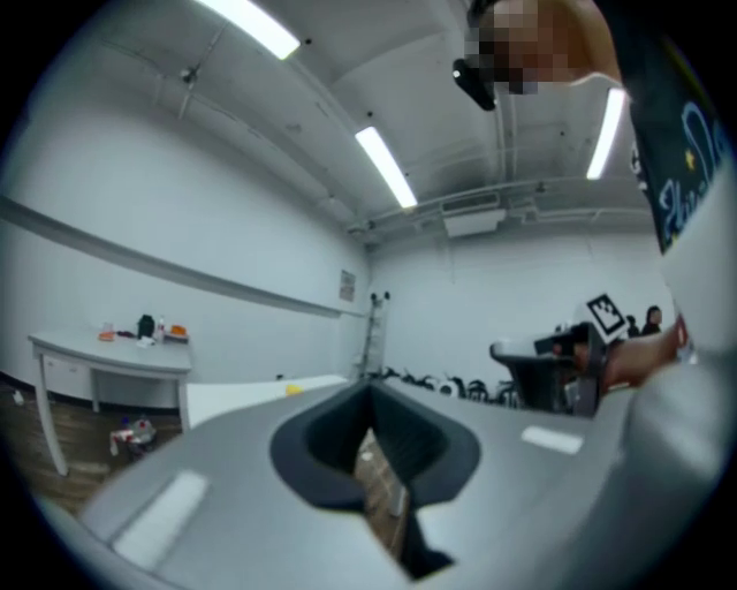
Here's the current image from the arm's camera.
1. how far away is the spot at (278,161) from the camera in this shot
71.1 in.
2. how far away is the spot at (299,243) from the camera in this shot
94.6 in.
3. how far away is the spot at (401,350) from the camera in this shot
124.7 in.
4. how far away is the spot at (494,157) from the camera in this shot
68.6 in.
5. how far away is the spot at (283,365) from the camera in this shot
84.5 in.
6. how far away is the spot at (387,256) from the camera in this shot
150.2 in.
